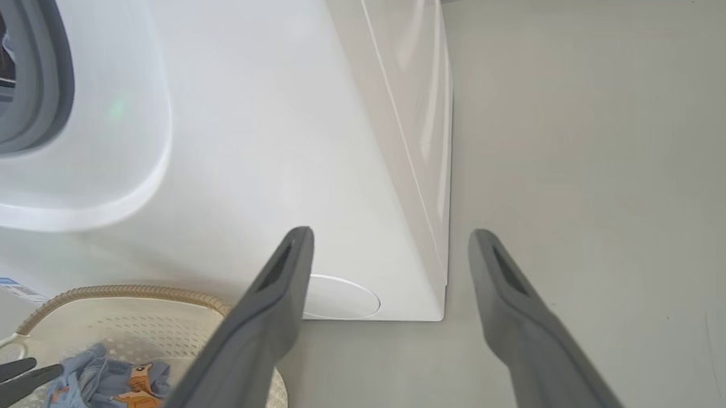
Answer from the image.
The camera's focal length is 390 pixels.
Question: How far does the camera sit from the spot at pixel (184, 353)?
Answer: Roughly 0.49 m.

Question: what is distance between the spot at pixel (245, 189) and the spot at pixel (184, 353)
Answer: approx 0.33 m

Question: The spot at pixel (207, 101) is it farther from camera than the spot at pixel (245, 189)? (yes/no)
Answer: No

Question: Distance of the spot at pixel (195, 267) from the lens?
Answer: Roughly 0.37 m from the viewpoint.

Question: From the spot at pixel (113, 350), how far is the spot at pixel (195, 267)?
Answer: 0.20 m

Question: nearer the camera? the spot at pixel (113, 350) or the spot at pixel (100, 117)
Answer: The spot at pixel (100, 117), by the look of it.

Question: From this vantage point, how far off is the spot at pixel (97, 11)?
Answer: Around 0.19 m.

